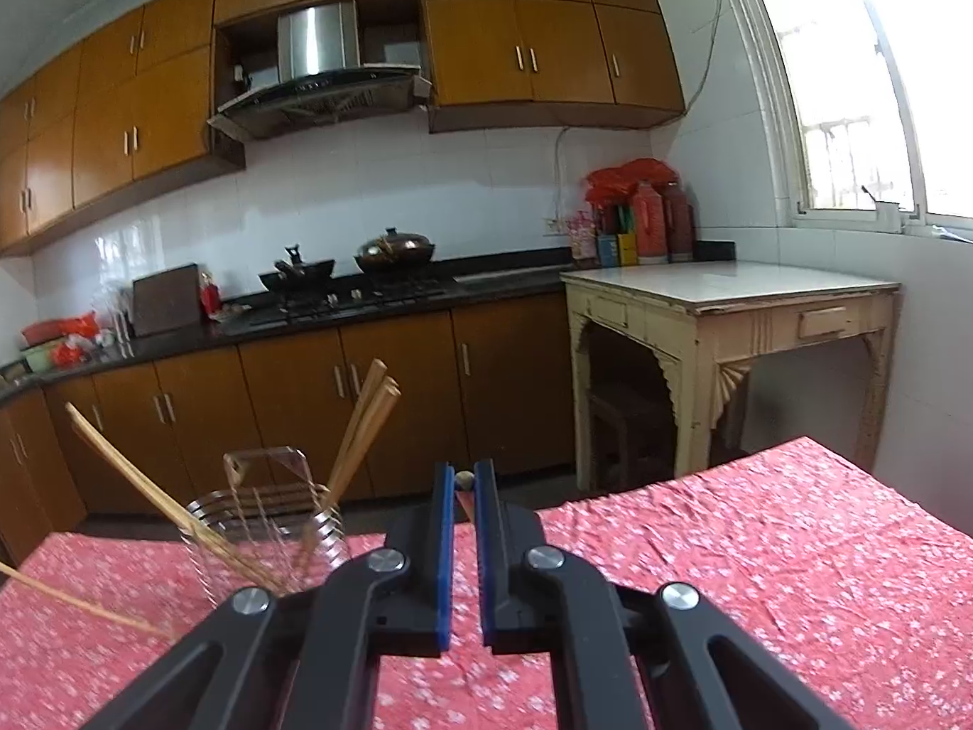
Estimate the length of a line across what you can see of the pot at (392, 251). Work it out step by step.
Real size ≈ 27.3 cm
Edge pixels: (357, 254), (430, 242)
Size in the image = √((430 − 357)² + (254 − 242)²) = 74 px
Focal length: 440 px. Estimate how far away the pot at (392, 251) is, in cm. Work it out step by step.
Depth = focal length × real size / size in the image = 440 × 27.3 / 74 = 162.3 cm
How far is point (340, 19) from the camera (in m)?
1.30
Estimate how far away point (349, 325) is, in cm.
138.0
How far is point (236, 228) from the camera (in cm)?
174.3
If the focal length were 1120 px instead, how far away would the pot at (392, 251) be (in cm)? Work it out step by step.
Depth = focal length × real size / size in the image = 1120 × 27.3 / 74 = 413.2 cm
